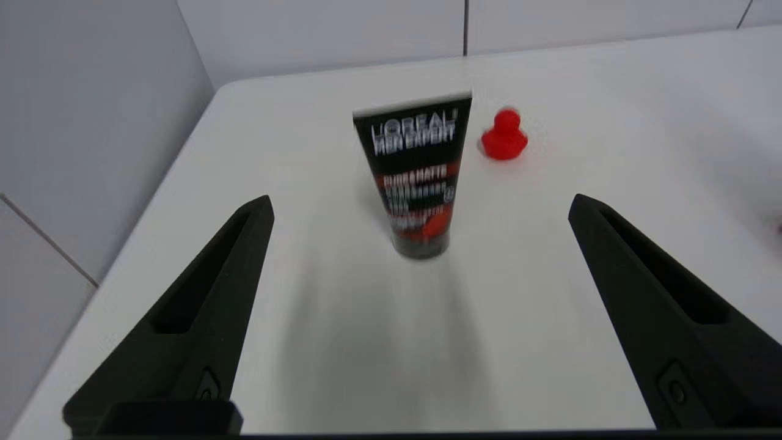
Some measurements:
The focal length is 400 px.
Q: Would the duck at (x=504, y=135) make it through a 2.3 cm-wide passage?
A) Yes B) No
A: B
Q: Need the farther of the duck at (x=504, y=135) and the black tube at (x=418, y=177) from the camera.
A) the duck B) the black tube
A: A
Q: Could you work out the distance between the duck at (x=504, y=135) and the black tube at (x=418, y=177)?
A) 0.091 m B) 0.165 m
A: B
